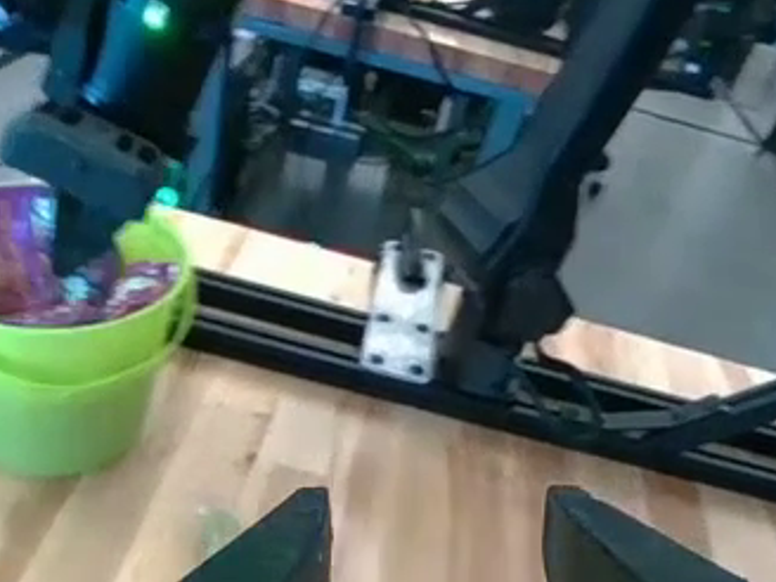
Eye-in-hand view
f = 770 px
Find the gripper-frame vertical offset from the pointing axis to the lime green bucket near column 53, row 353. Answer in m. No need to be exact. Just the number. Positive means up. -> -0.05
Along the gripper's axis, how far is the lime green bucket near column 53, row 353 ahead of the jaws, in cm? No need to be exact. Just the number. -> 25
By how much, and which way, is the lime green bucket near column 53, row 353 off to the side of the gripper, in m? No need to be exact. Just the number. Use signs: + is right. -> -0.16
